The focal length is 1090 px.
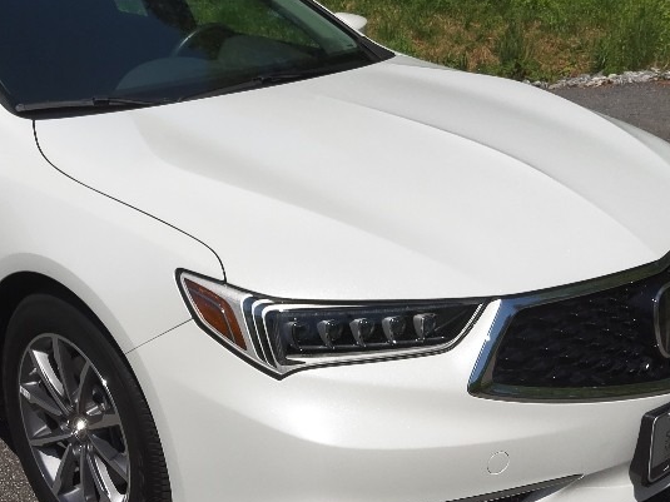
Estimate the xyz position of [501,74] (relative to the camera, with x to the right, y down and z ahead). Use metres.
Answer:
(1.55, -1.66, 10.40)

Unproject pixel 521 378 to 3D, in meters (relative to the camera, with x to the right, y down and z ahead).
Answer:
(0.40, 0.27, 2.43)

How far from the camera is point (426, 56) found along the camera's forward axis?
35.6 ft

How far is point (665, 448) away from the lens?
2678mm

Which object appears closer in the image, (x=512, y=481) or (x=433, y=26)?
(x=512, y=481)

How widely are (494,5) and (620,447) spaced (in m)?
10.3

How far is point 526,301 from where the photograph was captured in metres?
2.44

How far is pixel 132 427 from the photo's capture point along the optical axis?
2.54 m

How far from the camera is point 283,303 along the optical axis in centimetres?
233

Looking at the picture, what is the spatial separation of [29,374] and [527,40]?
29.3 feet

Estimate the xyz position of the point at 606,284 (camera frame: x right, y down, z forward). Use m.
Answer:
(0.61, 0.07, 2.55)

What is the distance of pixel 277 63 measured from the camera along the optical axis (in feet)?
12.3

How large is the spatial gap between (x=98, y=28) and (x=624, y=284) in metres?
1.88

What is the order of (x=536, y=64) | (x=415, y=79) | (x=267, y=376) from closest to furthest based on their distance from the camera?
(x=267, y=376) → (x=415, y=79) → (x=536, y=64)

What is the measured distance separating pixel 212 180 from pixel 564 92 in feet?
24.5

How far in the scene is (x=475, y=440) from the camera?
2365 mm

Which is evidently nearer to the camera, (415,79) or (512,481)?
(512,481)

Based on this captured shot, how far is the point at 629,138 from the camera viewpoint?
3449 millimetres

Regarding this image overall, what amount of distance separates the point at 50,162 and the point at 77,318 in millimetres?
457

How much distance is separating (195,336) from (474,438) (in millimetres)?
625

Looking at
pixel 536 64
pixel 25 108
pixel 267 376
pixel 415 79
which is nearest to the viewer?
pixel 267 376

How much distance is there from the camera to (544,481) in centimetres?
250

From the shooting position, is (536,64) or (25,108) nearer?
(25,108)
